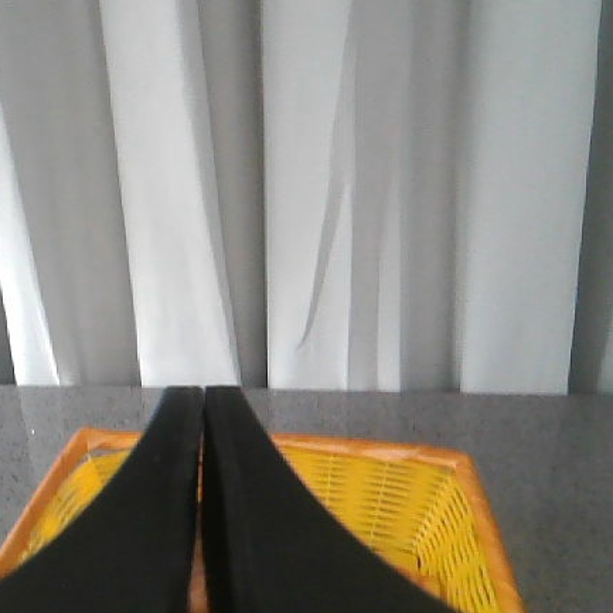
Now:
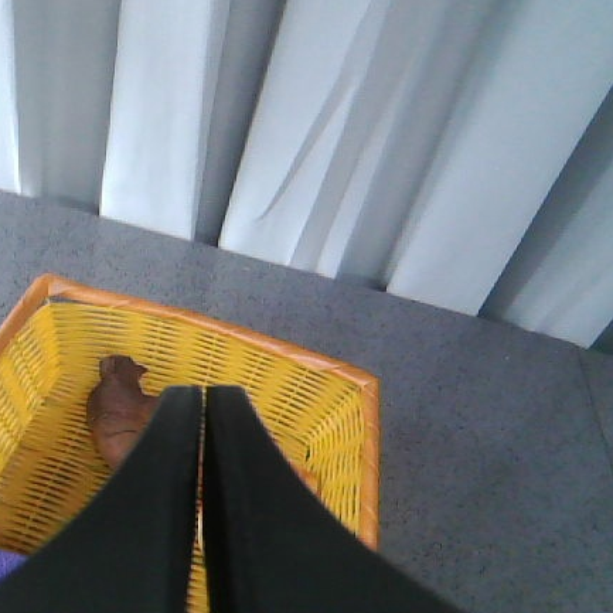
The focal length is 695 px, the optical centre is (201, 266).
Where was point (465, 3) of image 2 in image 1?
[424, 79]
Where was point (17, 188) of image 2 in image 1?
[56, 381]
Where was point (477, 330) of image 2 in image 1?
[574, 406]
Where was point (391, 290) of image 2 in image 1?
[465, 389]
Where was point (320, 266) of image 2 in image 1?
[380, 381]
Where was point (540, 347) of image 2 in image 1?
out of view
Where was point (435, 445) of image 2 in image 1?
[570, 528]
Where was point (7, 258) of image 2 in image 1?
[53, 442]
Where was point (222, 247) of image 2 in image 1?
[273, 386]
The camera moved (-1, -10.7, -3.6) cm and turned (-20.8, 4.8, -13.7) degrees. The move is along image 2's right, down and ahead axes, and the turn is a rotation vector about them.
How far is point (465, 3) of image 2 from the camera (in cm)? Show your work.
Match in image 1: (424, 79)
Lens distortion: small
Corrected for the turn = (424, 79) rotated by (20.8, -4.8, 13.7) degrees = (469, -157)
Disparity in y = -157 − 3 = -160 px
Pixels from centre = -157 − 266 = -423 px
Depth = (focal length × move down − pixels from centre × move ahead) / disparity = (695 × (-10.7) − (-423) × (-3.6)) / (-160) = (-7436.5 − 1522.8) / (-160) = -8959.3 / (-160) = 56.0 cm
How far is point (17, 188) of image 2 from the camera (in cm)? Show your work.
Match in image 1: (56, 381)
Lens distortion: small
Corrected for the turn = (56, 381) rotated by (20.8, -4.8, 13.7) degrees = (-2, 81)
Disparity in y = 81 − 188 = -107 px
Pixels from centre = 81 − 266 = -185 px
Depth = (focal length × move down − pixels from centre × move ahead) / disparity = (695 × (-10.7) − (-185) × (-3.6)) / (-107) = (-7436.5 − 666) / (-107) = -8102.5 / (-107) = 75.7 cm
